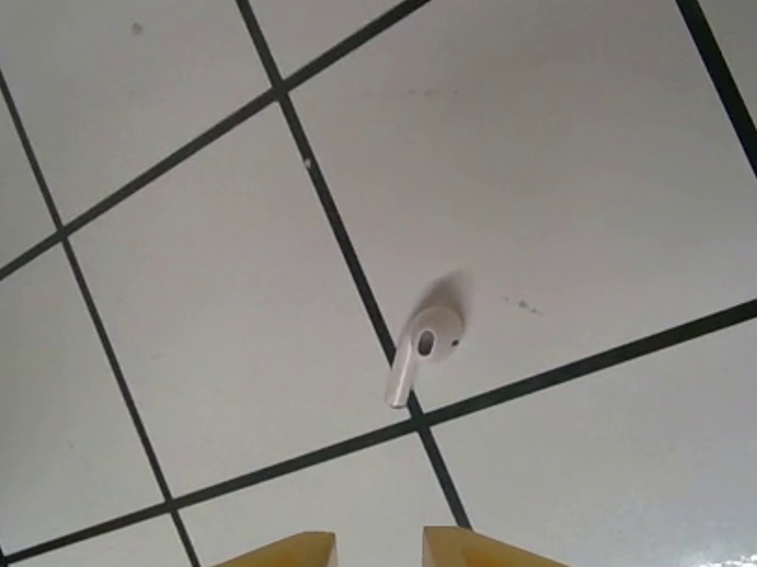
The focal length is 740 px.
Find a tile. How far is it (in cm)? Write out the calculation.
Location: (527, 144)
Edge pixels: (355, 241), (707, 84)
Size in the image = sqrt((707 - 355)^2 + (241 - 84)^2) = 385 px
Real size ≈ 9.3 cm
Distance = focal length * real size / size in the image = 740 * 9.3 / 385 = 17.9 cm
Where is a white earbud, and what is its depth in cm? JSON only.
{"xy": [428, 339], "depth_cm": 19.2}
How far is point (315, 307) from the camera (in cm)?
21.0
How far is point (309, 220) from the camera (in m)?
0.207
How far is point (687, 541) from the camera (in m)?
0.174
